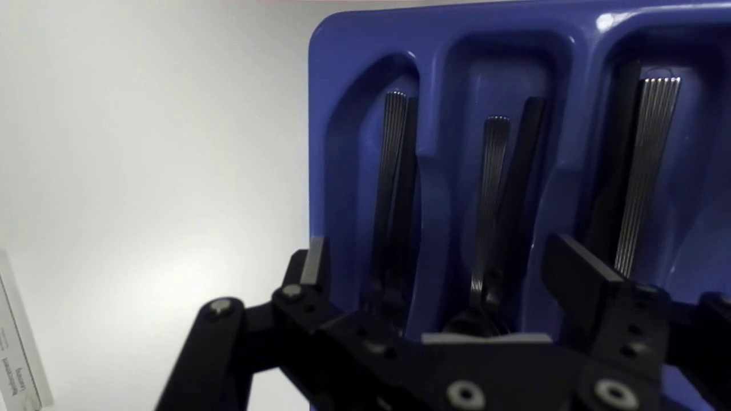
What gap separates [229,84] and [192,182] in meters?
0.10

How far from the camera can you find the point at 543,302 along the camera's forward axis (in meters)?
0.23

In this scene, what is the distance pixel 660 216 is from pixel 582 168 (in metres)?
0.06

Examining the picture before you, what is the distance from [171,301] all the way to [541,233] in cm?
35.5

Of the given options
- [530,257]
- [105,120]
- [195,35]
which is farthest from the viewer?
[105,120]

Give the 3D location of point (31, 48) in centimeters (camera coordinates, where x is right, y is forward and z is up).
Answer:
(-33.6, 40.1, 16.0)

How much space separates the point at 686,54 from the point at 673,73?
0.034 ft

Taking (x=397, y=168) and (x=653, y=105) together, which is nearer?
(x=653, y=105)

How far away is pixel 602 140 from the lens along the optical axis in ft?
0.67

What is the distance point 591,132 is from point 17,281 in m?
0.69

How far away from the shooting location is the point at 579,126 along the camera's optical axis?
178 mm

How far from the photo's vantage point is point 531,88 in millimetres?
220

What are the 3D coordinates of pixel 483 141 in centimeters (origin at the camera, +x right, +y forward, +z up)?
(7.5, 23.7, 3.8)

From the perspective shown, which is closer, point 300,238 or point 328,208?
point 328,208

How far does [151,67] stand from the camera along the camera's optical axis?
0.34 metres

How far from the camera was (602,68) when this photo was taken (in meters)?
0.17

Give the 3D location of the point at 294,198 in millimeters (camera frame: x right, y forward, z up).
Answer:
(-51, 305, 5)

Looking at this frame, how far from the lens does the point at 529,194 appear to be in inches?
9.01

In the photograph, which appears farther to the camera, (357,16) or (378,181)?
(378,181)

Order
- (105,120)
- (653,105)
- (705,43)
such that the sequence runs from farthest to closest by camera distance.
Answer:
(105,120) > (653,105) > (705,43)

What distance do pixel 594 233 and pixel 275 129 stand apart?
22.2cm

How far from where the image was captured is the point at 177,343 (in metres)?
0.41

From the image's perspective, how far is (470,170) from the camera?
243mm
